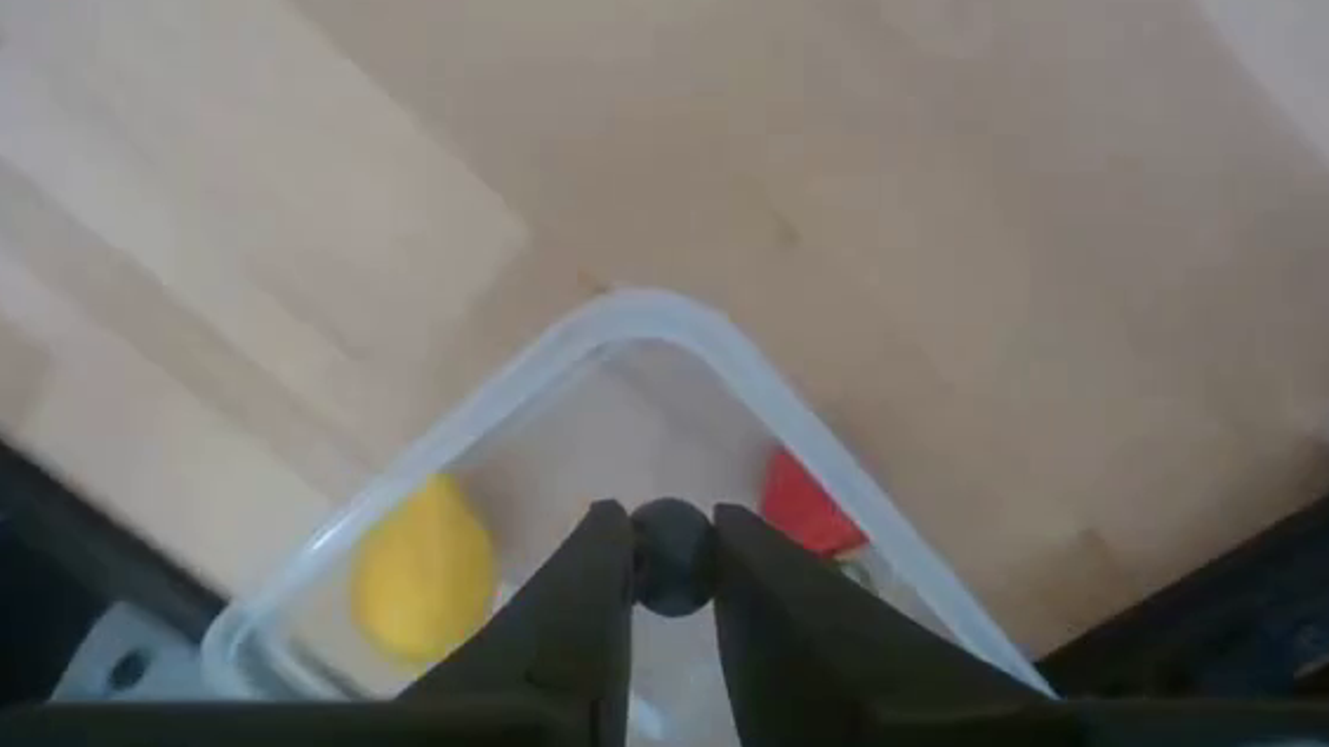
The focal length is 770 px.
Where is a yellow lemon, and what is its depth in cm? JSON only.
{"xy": [422, 564], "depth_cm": 21.7}
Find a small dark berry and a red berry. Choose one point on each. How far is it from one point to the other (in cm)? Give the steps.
Small dark berry: pixel (670, 552), depth ≈ 9.9 cm
Red berry: pixel (809, 503), depth ≈ 20.6 cm
Difference across the image ≈ 4.5 cm
Depth difference = 20.6 − 9.9 = 10.7 cm
Total distance = √(difference across the image² + depth difference²) = √(4.5² + 10.7²) = 11.6 cm
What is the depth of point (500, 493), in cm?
24.3
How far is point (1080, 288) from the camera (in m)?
0.20
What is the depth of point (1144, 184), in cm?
18.3
